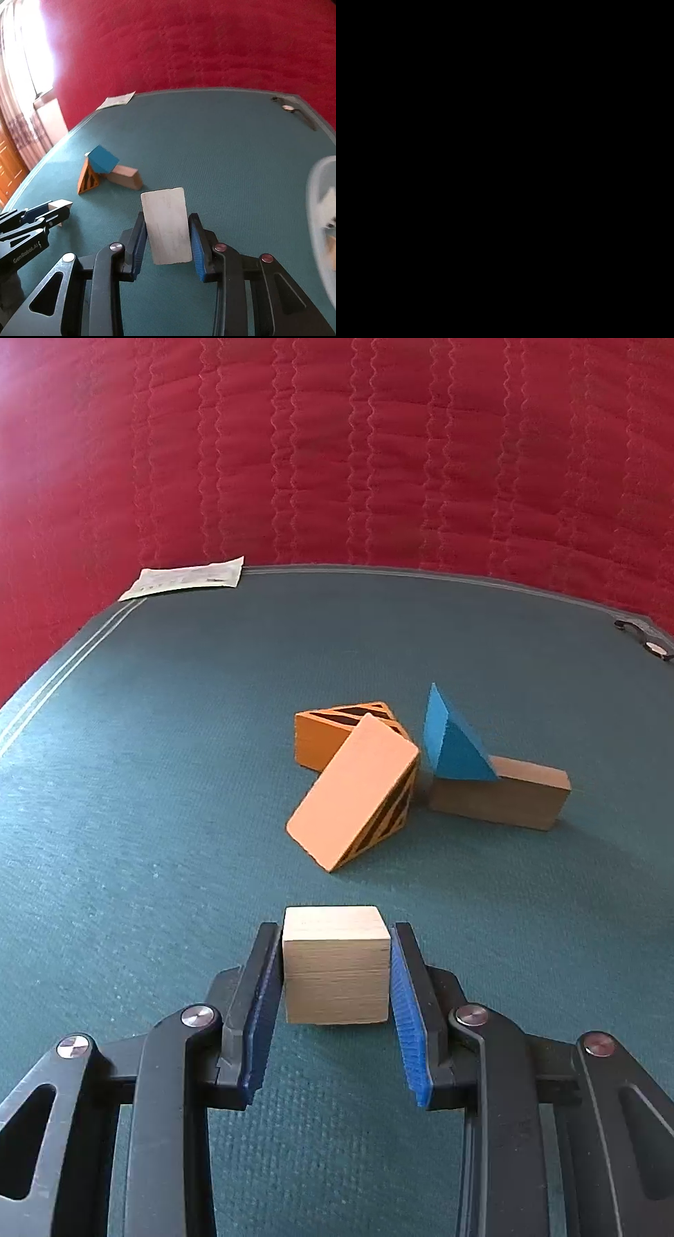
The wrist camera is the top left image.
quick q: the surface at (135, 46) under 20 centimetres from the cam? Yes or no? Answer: No
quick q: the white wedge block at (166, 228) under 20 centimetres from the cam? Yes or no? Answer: Yes
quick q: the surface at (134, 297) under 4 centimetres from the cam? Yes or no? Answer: No
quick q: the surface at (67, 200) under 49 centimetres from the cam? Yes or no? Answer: Yes
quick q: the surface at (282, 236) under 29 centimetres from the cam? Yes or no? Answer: Yes
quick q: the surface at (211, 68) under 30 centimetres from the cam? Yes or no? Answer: No
